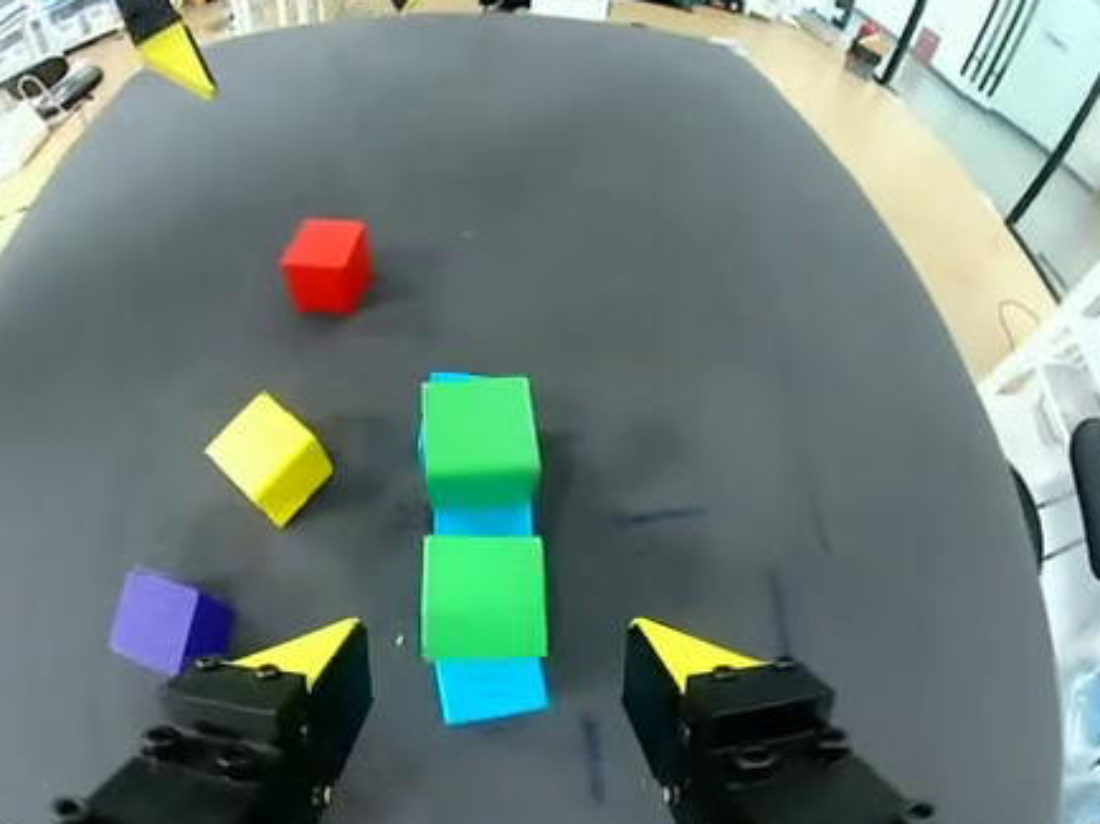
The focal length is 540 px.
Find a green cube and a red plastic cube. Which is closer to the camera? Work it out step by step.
Green cube: pixel (480, 581), depth ≈ 12.4 cm
Red plastic cube: pixel (328, 257), depth ≈ 20.7 cm
Comparison: 12.4 < 20.7
Closer to the camera: green cube
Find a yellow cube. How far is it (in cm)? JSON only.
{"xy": [264, 447], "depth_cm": 16.5}
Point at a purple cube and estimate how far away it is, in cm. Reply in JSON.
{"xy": [171, 624], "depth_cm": 13.4}
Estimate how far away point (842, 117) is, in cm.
204.5
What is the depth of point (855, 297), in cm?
27.3
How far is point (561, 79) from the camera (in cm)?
35.8
